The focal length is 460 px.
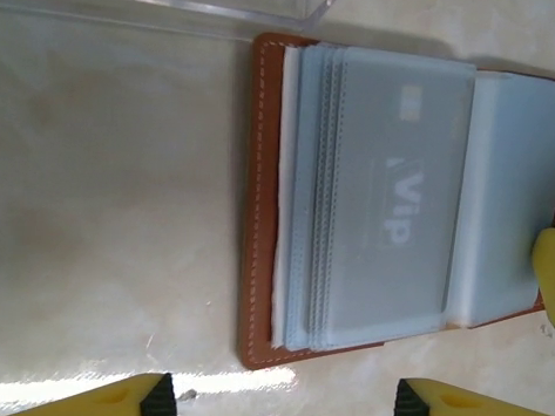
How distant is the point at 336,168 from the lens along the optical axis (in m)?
0.142

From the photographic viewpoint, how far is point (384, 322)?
15.9 centimetres

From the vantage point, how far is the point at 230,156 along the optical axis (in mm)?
139

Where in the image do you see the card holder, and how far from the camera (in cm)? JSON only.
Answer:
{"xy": [257, 204], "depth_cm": 13.9}

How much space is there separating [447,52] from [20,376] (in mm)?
174

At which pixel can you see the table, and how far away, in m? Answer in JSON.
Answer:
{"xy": [55, 204], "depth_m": 0.120}

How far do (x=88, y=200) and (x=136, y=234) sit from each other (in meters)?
0.016

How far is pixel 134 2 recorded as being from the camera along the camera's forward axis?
0.400 ft

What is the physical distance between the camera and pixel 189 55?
0.427ft

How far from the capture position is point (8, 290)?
0.118 meters

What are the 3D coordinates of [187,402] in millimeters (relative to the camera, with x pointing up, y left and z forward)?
(-62, 29, 144)

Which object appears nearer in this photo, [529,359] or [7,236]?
[7,236]

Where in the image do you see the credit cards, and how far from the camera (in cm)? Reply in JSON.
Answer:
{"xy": [401, 204], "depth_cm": 15.5}

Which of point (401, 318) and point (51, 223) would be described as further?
point (401, 318)

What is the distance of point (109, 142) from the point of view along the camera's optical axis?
0.124m

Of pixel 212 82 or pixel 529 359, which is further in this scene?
pixel 529 359

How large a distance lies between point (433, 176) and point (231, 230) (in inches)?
2.83

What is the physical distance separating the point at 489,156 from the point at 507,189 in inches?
0.66

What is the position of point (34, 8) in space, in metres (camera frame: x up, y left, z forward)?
(0.048, 0.058, 0.113)

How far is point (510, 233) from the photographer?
7.12 inches
